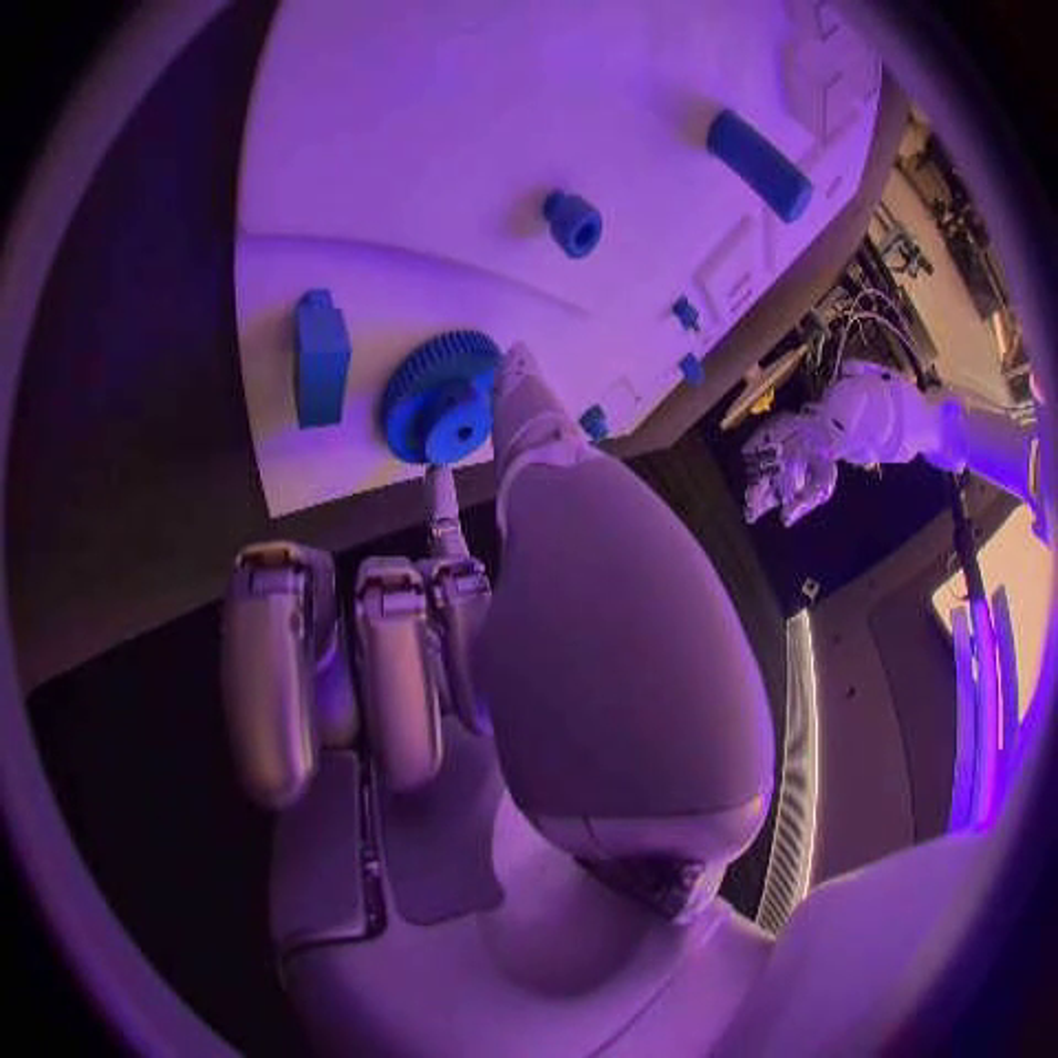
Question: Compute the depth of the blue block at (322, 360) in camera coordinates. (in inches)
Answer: Roughly 2.1 in.

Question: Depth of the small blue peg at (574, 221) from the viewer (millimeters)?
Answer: Roughly 60 mm.

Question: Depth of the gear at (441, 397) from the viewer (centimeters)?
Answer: Roughly 10.5 cm.

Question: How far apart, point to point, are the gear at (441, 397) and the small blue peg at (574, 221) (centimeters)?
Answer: Roughly 6.7 cm.

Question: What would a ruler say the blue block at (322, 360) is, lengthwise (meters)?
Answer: Roughly 0.031 m.

